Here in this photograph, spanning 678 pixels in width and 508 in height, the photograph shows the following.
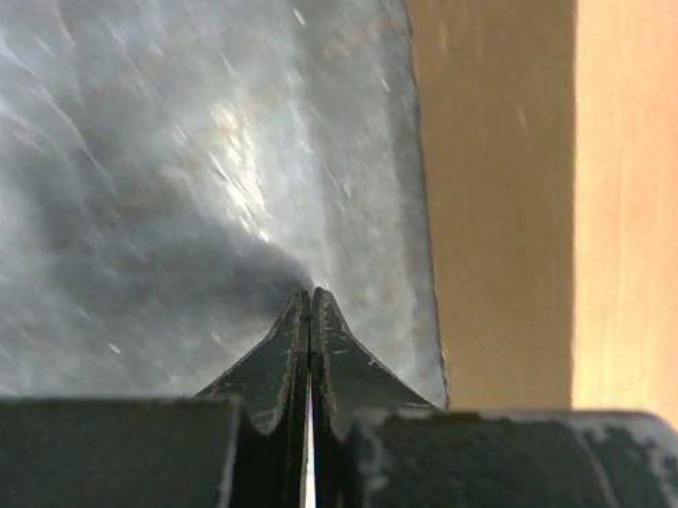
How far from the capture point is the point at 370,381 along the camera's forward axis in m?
0.088

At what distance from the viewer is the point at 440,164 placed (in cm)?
15.0

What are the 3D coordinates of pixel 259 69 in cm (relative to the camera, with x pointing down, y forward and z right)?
(-4.4, 12.7, -1.9)

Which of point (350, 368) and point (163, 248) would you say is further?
point (163, 248)

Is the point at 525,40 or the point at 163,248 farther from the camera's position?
the point at 163,248

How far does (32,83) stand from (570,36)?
106 millimetres

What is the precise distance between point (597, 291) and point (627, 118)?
0.126ft

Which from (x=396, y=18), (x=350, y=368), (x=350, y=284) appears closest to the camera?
(x=350, y=368)

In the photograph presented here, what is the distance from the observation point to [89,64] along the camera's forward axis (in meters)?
0.110

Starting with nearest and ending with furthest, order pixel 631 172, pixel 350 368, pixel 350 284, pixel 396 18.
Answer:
pixel 350 368 < pixel 631 172 < pixel 396 18 < pixel 350 284

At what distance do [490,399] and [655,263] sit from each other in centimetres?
6.2

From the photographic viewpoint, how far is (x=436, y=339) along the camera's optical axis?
18.2 cm

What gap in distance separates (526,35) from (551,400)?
8.9 cm

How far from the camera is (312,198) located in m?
0.144

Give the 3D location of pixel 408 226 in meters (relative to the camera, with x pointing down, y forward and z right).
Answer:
(-0.008, 0.162, 0.020)

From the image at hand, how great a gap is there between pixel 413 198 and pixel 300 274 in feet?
0.130

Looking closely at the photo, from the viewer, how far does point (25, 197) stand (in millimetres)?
113

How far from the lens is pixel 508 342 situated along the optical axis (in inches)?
5.88

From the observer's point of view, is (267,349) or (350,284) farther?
(350,284)

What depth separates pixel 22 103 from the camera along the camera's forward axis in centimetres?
10.7

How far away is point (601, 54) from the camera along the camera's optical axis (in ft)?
0.340

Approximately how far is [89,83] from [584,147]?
10.3 centimetres

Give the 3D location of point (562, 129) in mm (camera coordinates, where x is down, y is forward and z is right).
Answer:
(-25, 109, 45)
